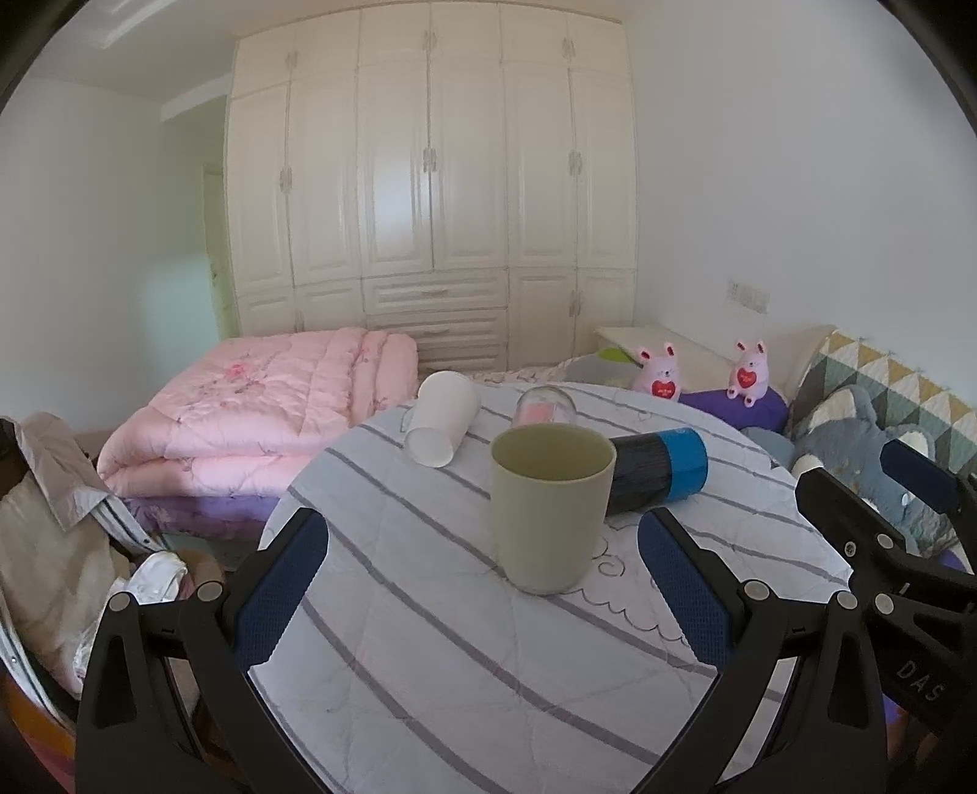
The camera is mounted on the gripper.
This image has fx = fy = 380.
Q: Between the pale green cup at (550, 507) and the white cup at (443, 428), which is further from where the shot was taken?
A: The white cup.
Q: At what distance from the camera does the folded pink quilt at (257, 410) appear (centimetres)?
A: 83.3 centimetres.
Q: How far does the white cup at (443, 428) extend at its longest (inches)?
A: 4.3 inches.
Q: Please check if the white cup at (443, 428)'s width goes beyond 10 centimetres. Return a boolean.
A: False
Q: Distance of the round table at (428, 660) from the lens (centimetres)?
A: 18.7 centimetres.
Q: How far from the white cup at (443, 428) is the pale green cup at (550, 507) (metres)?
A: 0.184 metres.
